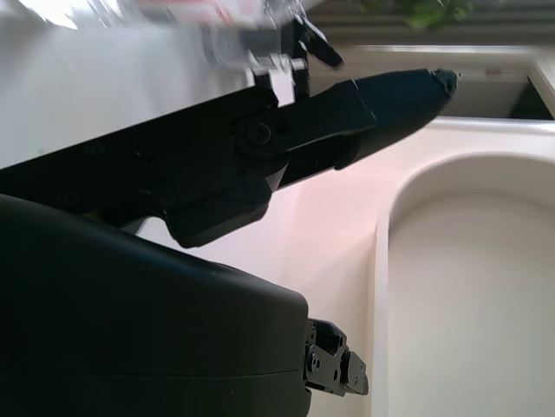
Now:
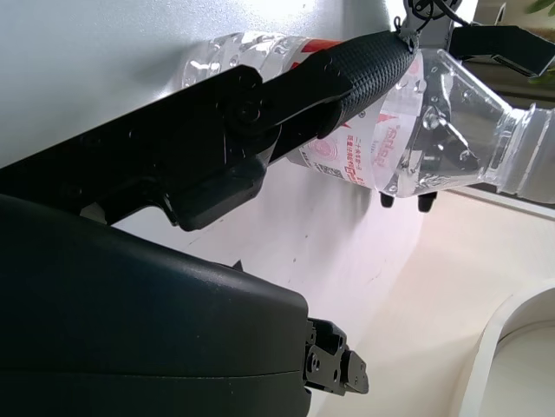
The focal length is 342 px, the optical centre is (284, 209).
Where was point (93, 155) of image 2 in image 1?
on the gripper
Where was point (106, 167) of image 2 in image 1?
on the gripper
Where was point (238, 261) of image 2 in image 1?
hidden
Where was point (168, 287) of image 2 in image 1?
on the gripper
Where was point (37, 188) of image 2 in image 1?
on the gripper
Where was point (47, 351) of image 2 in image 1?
on the gripper
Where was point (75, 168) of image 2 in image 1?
on the gripper
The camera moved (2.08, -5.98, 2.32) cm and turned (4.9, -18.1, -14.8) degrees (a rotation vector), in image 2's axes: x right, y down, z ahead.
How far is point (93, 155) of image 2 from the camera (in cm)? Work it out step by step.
Match in image 1: it moves with the camera, so can't triangulate
Depth ≈ 6.6 cm
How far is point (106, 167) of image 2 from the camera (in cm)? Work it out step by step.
Match in image 1: it moves with the camera, so can't triangulate
Depth ≈ 6.7 cm
